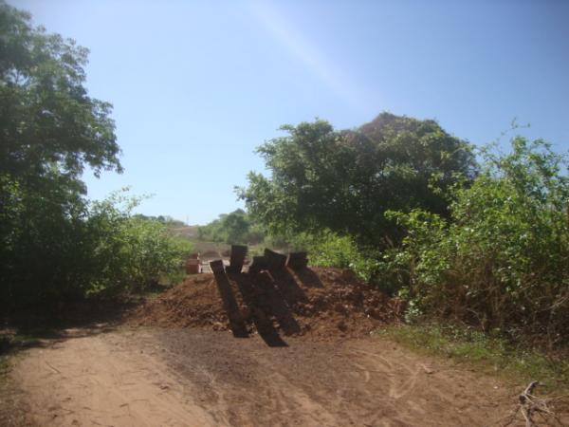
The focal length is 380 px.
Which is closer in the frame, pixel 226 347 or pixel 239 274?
pixel 226 347

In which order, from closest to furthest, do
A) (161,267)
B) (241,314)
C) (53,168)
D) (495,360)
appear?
(495,360) → (241,314) → (53,168) → (161,267)

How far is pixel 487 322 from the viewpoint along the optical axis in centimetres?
547

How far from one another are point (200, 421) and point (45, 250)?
6.61m

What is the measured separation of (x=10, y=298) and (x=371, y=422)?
809 centimetres

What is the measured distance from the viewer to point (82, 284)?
8961 millimetres

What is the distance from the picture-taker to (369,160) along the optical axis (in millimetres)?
12766

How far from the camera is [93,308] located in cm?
852

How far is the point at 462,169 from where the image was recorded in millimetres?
12984

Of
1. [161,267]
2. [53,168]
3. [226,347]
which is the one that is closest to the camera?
[226,347]

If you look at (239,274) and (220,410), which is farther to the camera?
(239,274)

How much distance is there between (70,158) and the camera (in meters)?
11.8

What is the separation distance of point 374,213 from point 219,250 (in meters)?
22.9

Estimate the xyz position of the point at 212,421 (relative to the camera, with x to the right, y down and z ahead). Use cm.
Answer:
(-63, 182, 332)

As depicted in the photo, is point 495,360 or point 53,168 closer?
point 495,360

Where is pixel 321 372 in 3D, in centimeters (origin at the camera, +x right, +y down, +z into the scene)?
(43, 189, 450)

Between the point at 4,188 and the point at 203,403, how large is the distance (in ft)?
24.3

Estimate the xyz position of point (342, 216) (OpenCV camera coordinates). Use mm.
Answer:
(1913, 109, 12438)

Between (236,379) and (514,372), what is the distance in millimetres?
3052

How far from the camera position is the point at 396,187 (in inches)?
469

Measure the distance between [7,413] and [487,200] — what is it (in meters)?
6.54

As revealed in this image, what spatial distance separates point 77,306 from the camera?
8.48 meters

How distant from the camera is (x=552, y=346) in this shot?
4.56 meters
